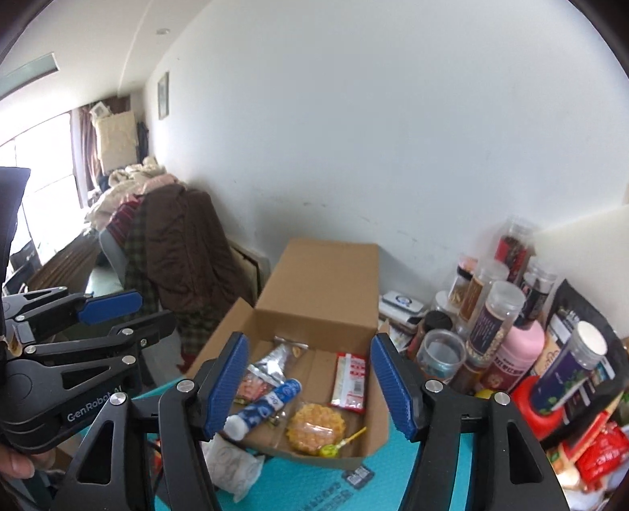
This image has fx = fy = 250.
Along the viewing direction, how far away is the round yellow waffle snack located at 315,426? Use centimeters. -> 29.6 cm
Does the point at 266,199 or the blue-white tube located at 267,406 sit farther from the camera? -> The point at 266,199
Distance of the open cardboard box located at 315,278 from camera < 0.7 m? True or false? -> True
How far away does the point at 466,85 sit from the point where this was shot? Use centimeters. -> 31.1 cm
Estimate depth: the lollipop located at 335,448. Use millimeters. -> 252 mm
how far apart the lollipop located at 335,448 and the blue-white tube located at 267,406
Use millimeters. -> 109 mm
